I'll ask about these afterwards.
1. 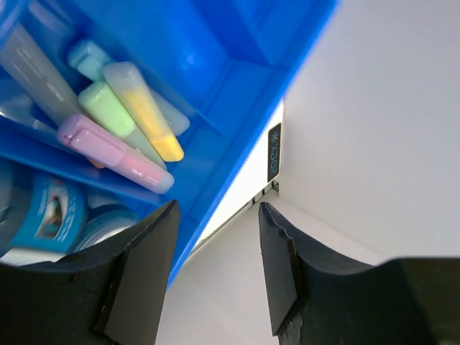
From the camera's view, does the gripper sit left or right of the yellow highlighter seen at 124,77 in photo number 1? right
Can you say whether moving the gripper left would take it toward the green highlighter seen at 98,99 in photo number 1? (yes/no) yes
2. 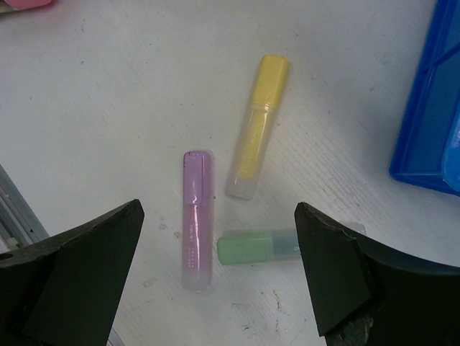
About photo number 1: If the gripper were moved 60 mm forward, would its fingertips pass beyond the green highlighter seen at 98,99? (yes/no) no
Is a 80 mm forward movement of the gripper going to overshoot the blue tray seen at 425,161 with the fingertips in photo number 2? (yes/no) yes
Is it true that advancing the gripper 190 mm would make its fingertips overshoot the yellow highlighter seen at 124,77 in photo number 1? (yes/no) yes
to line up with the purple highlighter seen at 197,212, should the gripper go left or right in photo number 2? left
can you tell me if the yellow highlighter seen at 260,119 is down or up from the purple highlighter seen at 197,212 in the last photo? up
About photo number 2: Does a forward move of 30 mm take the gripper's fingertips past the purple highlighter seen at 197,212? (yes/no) no
